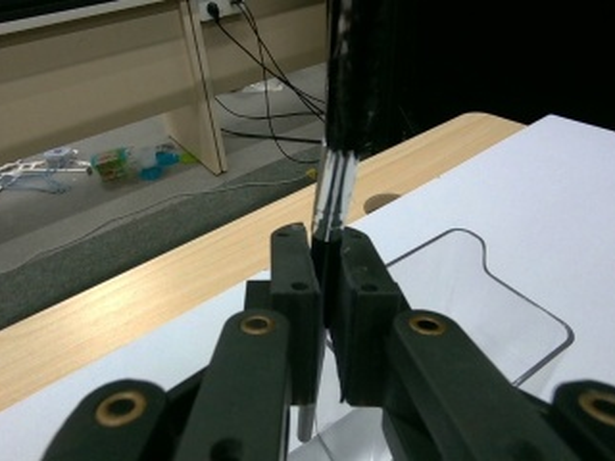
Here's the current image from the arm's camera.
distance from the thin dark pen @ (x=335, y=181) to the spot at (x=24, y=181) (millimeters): 2201
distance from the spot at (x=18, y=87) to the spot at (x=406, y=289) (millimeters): 1430
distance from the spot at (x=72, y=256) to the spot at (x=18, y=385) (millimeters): 1291
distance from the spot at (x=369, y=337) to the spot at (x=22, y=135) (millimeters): 1534
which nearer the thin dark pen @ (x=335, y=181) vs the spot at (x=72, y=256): thin dark pen @ (x=335, y=181)
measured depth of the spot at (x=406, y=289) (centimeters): 19.4
